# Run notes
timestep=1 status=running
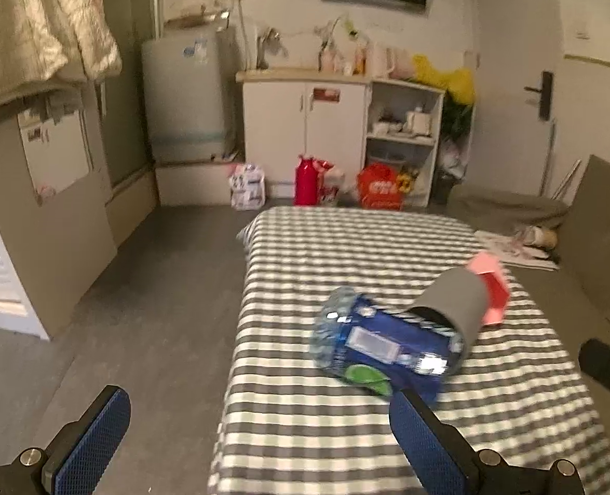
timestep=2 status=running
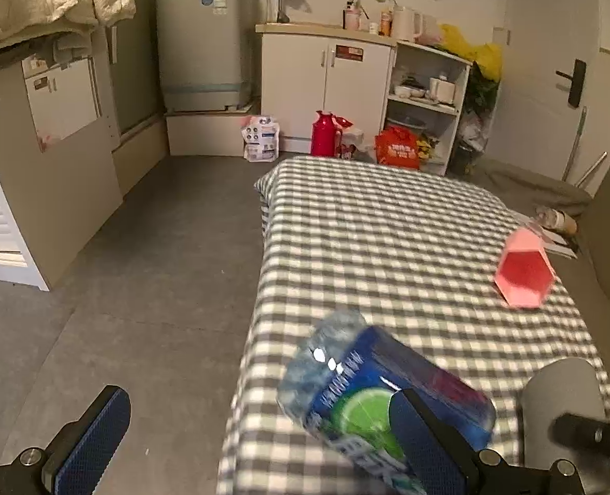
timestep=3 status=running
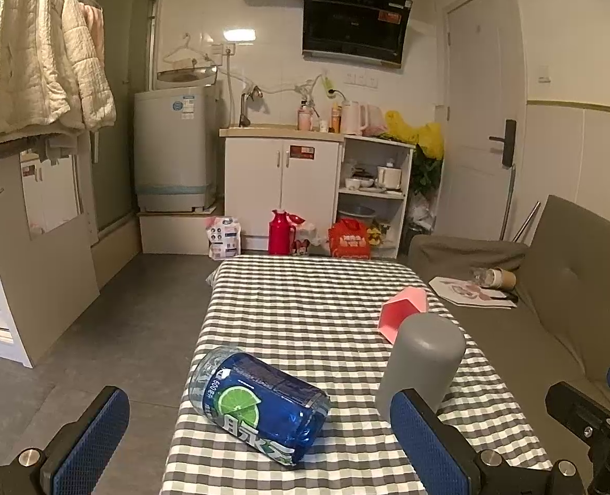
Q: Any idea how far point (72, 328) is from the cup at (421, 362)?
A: My estimate is 1421 millimeters.
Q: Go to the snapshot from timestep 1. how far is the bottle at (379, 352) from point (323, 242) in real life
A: Best guess: 261 millimeters.
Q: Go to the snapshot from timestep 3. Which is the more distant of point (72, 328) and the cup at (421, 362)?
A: I think point (72, 328).
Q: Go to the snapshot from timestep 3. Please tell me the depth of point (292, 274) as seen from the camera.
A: Approximately 589 millimeters.
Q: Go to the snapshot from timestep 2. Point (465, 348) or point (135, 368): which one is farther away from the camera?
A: Point (135, 368), by depth.
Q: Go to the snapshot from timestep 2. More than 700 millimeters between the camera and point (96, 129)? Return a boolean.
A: true
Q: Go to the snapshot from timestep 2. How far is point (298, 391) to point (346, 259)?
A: I get 183 millimeters.
